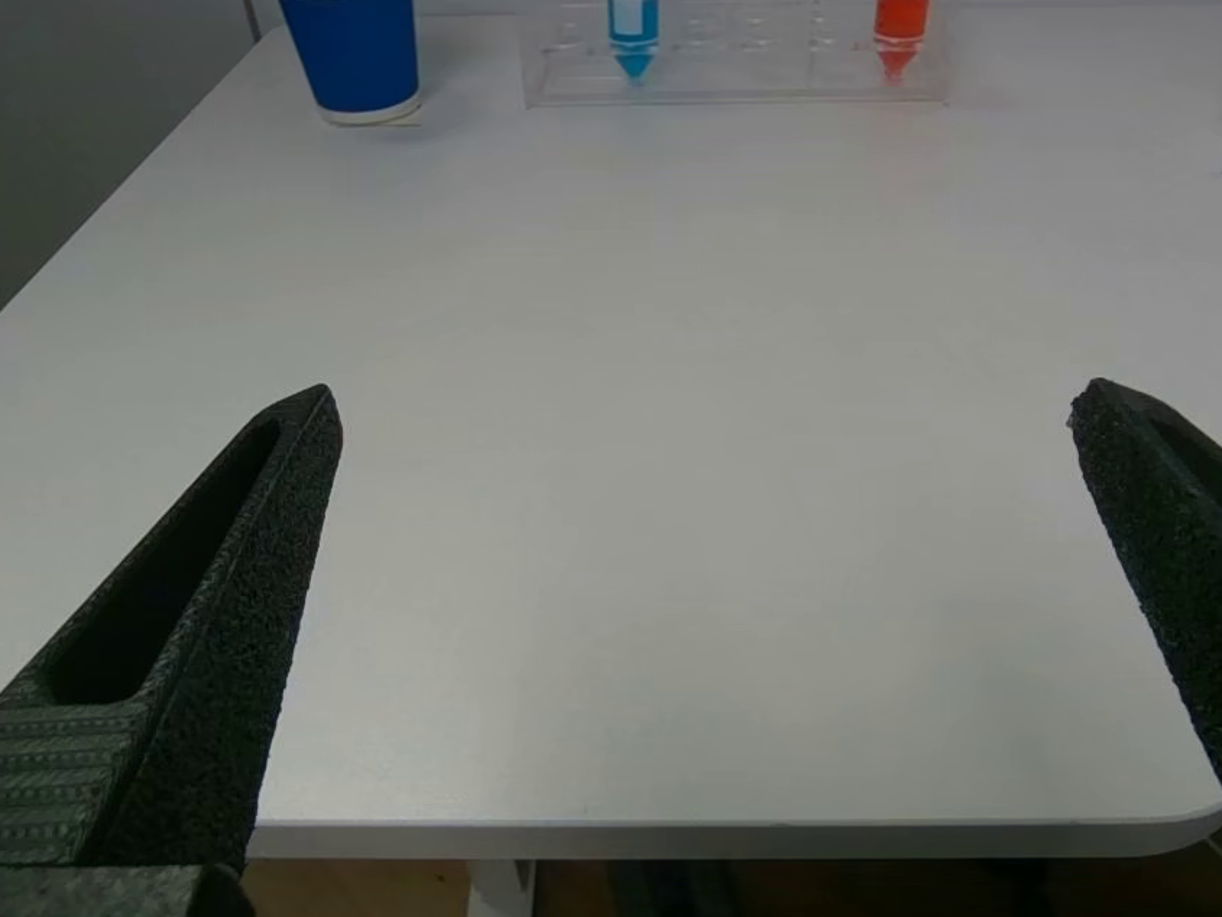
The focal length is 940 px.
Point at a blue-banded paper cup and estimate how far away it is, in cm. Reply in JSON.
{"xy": [373, 64], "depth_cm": 49.5}
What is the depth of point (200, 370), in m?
0.351
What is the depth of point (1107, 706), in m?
0.231
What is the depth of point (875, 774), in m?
0.220
